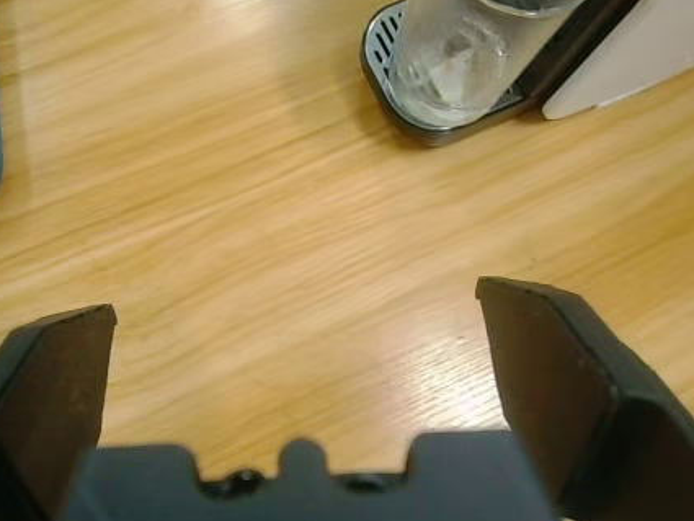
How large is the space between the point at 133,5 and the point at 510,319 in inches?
12.10

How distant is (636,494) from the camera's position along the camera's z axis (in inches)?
3.02

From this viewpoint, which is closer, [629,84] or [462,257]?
[462,257]

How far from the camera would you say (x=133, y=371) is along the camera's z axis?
24.3 cm

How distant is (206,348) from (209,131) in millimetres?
129

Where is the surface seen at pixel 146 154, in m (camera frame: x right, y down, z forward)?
(-0.116, -0.061, 0.282)

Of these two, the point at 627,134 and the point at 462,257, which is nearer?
the point at 462,257

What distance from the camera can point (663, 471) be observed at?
0.236 ft

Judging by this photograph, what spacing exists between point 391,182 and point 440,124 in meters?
0.040

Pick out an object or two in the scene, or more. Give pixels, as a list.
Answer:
- clear glass tumbler (493, 17)

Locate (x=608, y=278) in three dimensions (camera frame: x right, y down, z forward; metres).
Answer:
(0.156, 0.013, 0.315)

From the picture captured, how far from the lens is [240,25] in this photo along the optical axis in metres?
0.319

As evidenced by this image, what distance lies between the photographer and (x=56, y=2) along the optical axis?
300 millimetres

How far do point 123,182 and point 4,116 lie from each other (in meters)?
0.078

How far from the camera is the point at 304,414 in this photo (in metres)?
0.254

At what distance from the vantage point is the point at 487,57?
0.245m

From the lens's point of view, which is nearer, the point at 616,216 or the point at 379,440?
the point at 379,440

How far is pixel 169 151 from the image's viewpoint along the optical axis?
0.936 feet
